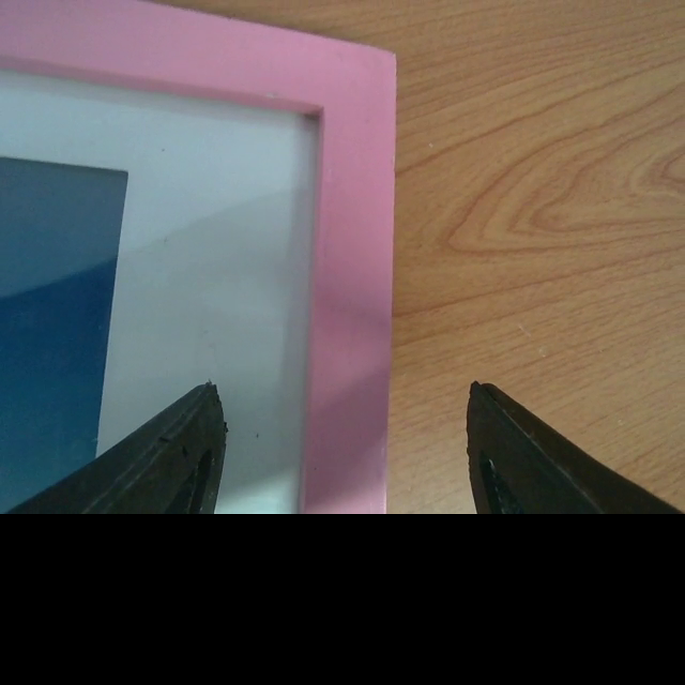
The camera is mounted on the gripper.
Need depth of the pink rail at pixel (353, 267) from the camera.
10.9 centimeters

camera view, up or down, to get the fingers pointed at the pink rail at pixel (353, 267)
Up

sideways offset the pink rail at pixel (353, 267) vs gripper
0.2 centimeters right

